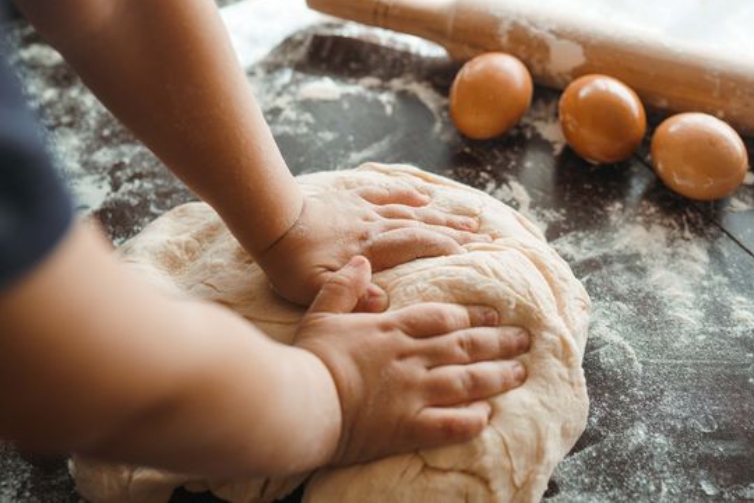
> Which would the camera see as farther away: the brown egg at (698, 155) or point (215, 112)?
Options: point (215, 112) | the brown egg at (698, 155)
the brown egg at (698, 155)
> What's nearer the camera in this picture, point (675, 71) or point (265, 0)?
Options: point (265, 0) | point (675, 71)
point (675, 71)
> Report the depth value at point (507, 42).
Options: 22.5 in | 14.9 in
22.5 in
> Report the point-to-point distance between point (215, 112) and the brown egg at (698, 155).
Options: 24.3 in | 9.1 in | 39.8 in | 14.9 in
9.1 in
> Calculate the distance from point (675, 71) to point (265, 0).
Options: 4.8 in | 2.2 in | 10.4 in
10.4 in
